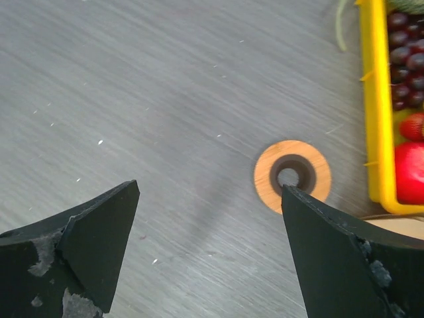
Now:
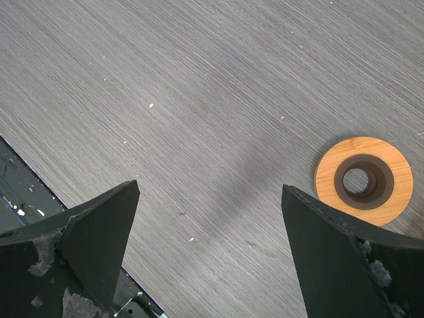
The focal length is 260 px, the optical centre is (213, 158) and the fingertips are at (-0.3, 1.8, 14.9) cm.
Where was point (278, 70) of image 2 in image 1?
[209, 97]
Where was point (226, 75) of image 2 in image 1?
[166, 107]
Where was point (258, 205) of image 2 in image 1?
[211, 215]
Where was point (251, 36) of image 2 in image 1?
[182, 73]
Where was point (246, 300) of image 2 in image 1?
[216, 309]
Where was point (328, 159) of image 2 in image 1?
[261, 164]
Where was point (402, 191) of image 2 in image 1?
[323, 179]
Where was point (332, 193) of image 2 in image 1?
[269, 191]
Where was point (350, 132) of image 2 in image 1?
[275, 139]
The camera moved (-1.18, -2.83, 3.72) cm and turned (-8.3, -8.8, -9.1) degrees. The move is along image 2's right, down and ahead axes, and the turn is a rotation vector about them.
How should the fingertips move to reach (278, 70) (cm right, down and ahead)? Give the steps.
Match in image 1: (209, 97)
Lens distortion: small
Corrected for the turn = (209, 97) rotated by (8.3, 8.8, 9.1) degrees = (263, 58)
Disparity in x = 263 - 278 = -15 px
Pixels from centre = 263 - 213 = 50 px
Depth = (focal length * move right - pixels from centre * move ahead) / disparity = (260 * (-1.18) - 50 * 3.72) / (-15) = (-306.8 - 186) / (-15) = -492.8 / (-15) = 32.9 cm
Right of the camera = (x - centre x) * depth / focal length = (278 - 213) * 32.9 / 260 = 8.2 cm
Down from the camera = (y - centre y) * depth / focal length = (70 - 158) * 32.9 / 260 = -11.1 cm
From the fingertips = (right, down, depth) - fingertips = (8.2, -11.1, 32.9) - (-0.3, 1.8, 14.9) = (8.5, -12.9, 18.0) cm
If I closed now, would that point be between the fingertips? no
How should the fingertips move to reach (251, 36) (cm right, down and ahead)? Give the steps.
Match in image 1: (182, 73)
Lens distortion: small
Corrected for the turn = (182, 73) rotated by (8.3, 8.8, 9.1) degrees = (239, 28)
Disparity in x = 239 - 251 = -12 px
Pixels from centre = 239 - 213 = 26 px
Depth = (focal length * move right - pixels from centre * move ahead) / disparity = (260 * (-1.18) - 26 * 3.72) / (-12) = (-306.8 - 96.72) / (-12) = -403.52 / (-12) = 33.6 cm
Right of the camera = (x - centre x) * depth / focal length = (251 - 213) * 33.6 / 260 = 4.9 cm
Down from the camera = (y - centre y) * depth / focal length = (36 - 158) * 33.6 / 260 = -15.8 cm
From the fingertips = (right, down, depth) - fingertips = (4.9, -15.8, 33.6) - (-0.3, 1.8, 14.9) = (5.2, -17.6, 18.7) cm
If I closed now, would that point be between the fingertips? no
